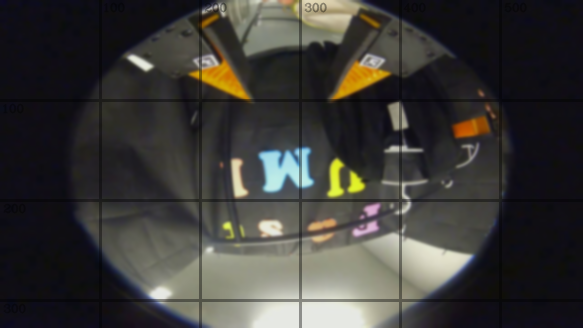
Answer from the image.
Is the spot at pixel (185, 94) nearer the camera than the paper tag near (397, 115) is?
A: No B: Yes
A

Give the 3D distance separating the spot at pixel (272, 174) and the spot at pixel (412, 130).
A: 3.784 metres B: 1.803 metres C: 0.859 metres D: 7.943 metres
C

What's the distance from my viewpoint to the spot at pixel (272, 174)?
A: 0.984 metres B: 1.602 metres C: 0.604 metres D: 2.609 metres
A

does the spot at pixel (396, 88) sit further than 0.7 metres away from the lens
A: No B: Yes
A

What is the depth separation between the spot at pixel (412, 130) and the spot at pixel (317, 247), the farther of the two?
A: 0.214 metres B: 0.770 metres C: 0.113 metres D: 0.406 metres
B

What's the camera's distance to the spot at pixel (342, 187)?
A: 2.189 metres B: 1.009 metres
B

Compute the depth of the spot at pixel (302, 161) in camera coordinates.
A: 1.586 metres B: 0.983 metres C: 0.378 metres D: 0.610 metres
B

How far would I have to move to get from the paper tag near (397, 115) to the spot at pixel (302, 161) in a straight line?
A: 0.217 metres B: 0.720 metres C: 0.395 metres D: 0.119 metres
B

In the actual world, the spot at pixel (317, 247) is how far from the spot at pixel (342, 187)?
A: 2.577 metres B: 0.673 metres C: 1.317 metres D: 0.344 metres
B

